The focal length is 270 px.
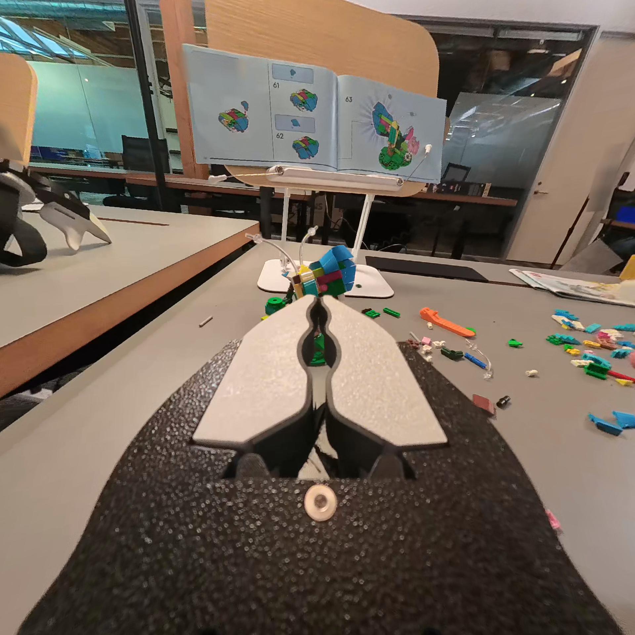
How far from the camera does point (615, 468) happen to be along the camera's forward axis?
0.620ft

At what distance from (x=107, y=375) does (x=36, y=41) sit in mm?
5782

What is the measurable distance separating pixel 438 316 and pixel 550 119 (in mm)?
4406

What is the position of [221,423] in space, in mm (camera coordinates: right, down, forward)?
(-24, 27, 67)

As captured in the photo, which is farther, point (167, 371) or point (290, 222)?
point (290, 222)

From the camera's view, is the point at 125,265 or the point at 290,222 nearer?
the point at 125,265

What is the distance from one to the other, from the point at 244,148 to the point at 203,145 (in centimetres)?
5.0

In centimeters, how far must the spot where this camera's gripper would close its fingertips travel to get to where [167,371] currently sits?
17.5

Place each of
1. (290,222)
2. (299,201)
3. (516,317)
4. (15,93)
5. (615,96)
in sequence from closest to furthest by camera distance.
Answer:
(516,317), (15,93), (299,201), (290,222), (615,96)

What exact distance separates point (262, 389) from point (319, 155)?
388 mm

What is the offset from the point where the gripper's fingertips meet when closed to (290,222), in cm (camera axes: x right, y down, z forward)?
(-27.6, -95.5, 254.8)

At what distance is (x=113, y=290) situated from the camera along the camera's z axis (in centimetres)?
26.1

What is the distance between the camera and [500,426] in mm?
216

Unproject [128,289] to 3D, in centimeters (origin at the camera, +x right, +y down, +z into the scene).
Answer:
(-19.6, -2.9, 27.6)

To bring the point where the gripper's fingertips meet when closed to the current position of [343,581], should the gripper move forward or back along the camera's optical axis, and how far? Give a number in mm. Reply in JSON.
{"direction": "back", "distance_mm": 103}

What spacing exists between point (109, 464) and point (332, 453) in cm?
13.9

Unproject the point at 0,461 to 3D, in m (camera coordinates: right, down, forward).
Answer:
(-0.188, 0.086, 0.158)

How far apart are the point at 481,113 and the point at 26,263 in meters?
4.37

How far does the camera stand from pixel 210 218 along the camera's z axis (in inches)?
26.83

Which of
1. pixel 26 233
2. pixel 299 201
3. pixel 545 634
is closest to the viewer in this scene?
pixel 545 634

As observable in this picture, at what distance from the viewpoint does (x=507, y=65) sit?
9.729 ft

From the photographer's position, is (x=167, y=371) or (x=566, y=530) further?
(x=167, y=371)

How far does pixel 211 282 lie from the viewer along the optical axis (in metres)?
0.43

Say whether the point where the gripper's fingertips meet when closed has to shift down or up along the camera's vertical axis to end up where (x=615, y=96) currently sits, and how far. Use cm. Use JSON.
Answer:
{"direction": "up", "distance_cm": 245.1}

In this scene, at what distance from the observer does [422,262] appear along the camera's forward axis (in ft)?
2.11

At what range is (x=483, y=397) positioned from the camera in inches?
9.25

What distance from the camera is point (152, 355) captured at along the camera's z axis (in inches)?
10.09
